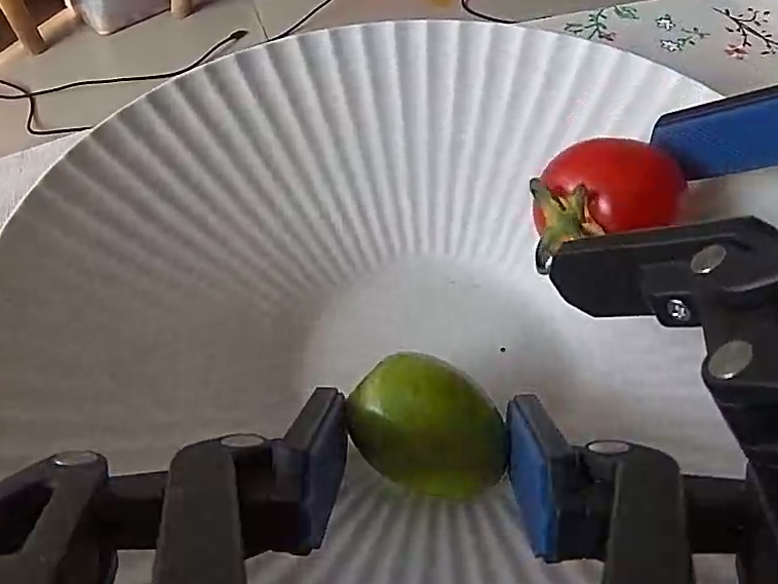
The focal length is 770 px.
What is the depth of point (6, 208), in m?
0.233
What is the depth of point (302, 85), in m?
0.220
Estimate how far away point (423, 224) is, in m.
0.210
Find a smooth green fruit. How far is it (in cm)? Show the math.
Location: (425, 423)
Endpoints: (368, 372), (490, 487)
Size in pixels = √((490 - 368)² + (487 - 372)²) = 168 px
Physical size ≈ 3.4 cm
Depth = focal length × physical size / size in pixels = 770 × 3.4 / 168 = 15.6 cm
